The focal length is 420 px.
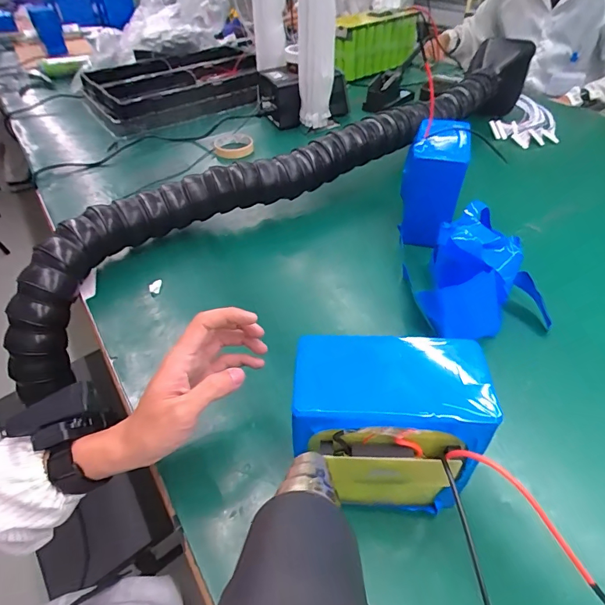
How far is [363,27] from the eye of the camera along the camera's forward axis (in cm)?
108.4

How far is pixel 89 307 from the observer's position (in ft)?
1.906

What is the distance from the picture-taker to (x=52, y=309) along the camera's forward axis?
0.546 m

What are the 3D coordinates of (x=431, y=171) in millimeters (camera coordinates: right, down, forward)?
(178, -180, 572)

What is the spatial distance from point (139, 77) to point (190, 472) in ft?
3.291

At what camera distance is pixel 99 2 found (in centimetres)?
172.2

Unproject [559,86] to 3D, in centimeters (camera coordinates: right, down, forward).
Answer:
(79.9, -67.3, 129.3)

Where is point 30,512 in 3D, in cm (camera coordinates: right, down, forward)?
(-22.3, 17.3, 34.1)

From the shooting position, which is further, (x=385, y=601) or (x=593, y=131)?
(x=593, y=131)

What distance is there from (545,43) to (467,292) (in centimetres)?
121.1

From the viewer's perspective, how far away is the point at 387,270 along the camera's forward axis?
0.601 m

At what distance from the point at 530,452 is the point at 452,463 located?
0.610 ft

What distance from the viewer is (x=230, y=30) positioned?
1432 mm

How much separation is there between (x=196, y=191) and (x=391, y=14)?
0.853 metres

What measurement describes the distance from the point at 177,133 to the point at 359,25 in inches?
22.14

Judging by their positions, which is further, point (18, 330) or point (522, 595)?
point (18, 330)

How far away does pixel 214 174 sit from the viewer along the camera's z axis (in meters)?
0.658

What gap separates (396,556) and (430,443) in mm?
125

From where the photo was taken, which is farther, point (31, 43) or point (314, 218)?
point (31, 43)

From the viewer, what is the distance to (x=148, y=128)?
3.200 ft

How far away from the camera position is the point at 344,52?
43.23 inches

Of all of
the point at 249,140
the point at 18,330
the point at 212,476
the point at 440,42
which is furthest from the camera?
the point at 440,42

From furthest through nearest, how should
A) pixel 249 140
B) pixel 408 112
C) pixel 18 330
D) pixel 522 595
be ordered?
pixel 249 140, pixel 408 112, pixel 18 330, pixel 522 595
